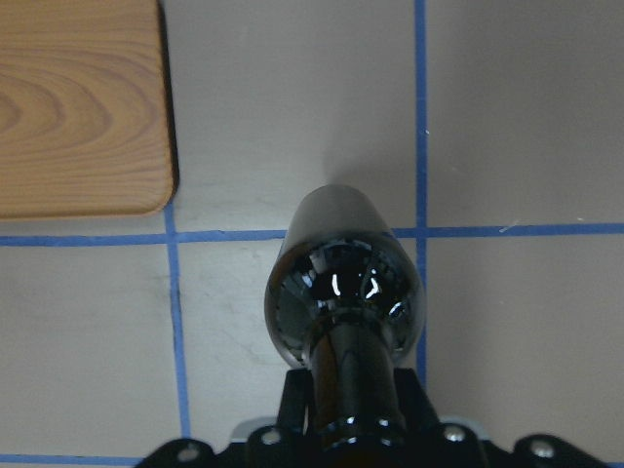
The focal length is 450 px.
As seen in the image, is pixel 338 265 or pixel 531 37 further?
pixel 531 37

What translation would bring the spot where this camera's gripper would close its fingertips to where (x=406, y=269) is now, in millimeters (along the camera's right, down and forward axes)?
(27, -43, 36)

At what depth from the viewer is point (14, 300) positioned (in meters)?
0.457

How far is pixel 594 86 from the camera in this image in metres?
0.398

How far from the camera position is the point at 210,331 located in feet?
1.475

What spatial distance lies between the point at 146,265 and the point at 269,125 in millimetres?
183

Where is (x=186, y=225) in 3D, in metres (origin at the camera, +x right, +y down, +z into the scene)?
(-0.125, -0.007, 0.436)

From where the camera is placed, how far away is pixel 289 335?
0.626 ft

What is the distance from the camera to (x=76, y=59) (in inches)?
16.44

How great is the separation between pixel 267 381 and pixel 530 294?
0.269 m

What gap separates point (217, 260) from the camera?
439 millimetres

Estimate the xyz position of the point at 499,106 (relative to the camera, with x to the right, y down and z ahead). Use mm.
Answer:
(165, -114, 405)

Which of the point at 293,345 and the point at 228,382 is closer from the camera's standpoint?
the point at 293,345

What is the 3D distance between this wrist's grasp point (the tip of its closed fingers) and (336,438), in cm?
4.9

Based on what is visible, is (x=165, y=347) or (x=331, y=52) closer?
(x=331, y=52)

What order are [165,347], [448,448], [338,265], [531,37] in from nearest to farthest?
[448,448], [338,265], [531,37], [165,347]

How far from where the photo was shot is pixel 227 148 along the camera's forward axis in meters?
0.424

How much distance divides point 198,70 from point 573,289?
40.5 centimetres

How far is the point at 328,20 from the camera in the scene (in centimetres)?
40.3

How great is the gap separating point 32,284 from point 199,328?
17.5 centimetres

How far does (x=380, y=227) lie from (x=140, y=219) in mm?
297

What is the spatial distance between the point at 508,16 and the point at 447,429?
392 millimetres

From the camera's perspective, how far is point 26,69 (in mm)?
422

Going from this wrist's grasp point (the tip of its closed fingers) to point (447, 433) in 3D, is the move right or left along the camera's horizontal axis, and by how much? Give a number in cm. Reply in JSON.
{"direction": "right", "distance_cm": 2.1}

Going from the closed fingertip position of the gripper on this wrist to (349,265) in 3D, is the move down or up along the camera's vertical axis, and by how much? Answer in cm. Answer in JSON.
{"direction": "up", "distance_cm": 4.5}

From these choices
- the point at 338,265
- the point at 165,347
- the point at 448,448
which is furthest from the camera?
the point at 165,347

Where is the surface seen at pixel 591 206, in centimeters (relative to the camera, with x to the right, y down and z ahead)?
(25.2, -2.5, 41.2)
